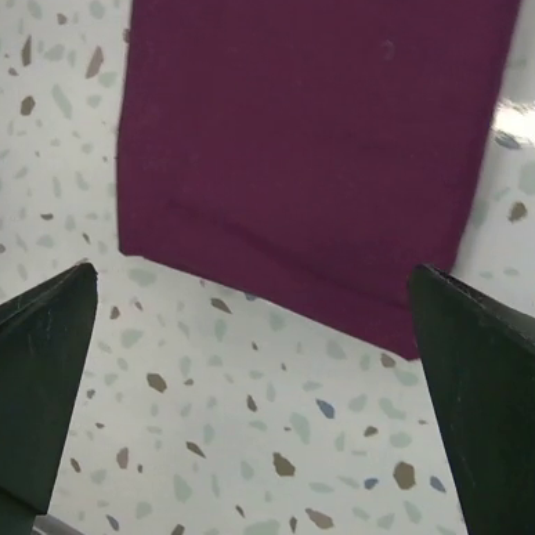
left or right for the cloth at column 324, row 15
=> Right.
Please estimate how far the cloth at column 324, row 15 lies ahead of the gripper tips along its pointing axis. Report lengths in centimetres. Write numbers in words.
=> Twenty-two centimetres.
